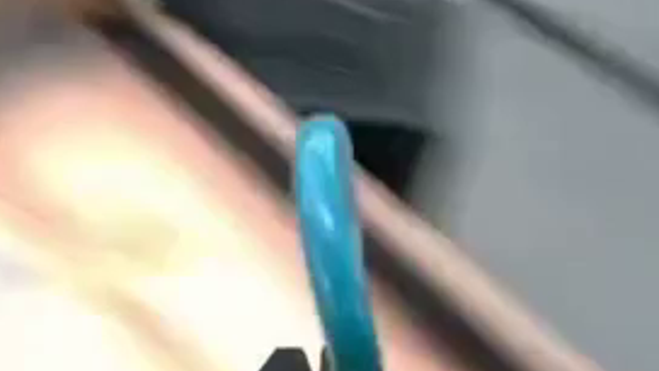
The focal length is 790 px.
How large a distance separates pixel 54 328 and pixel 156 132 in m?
0.143

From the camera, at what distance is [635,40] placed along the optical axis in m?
1.944

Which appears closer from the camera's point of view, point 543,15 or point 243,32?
point 243,32

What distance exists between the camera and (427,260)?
41.6 centimetres

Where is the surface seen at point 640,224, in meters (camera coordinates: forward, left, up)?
(1.581, -0.585, -0.078)

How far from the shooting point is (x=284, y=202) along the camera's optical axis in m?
0.446

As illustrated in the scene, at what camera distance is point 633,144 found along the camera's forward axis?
1725 millimetres

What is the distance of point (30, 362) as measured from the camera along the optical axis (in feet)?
1.195

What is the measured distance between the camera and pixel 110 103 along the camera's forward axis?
48.2cm

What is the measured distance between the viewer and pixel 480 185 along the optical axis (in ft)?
5.262

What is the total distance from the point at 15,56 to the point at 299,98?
0.438 meters

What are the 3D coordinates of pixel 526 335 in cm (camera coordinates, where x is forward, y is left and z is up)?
(39.7, -9.5, -7.4)

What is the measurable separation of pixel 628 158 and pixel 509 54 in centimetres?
36.3

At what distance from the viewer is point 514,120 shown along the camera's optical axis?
173.5cm

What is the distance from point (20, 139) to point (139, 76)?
0.087 m

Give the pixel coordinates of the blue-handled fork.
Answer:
(325, 284)

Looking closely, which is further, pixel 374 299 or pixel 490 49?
pixel 490 49

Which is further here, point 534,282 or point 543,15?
point 543,15
